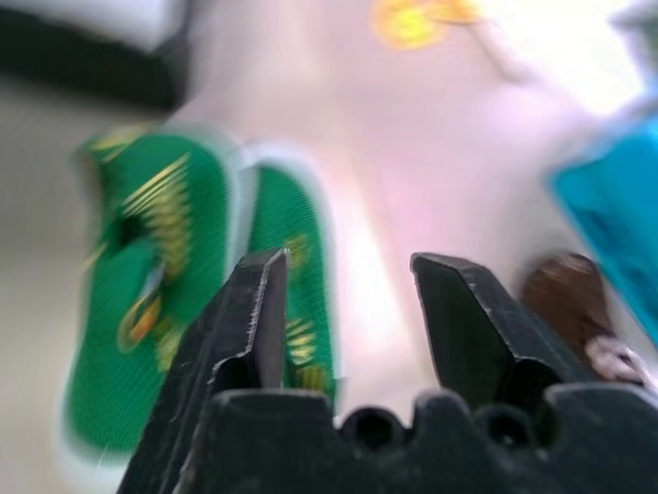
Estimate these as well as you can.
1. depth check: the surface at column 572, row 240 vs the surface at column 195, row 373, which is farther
the surface at column 572, row 240
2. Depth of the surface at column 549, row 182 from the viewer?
10.9 in
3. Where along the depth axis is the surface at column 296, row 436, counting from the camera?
2.1 in
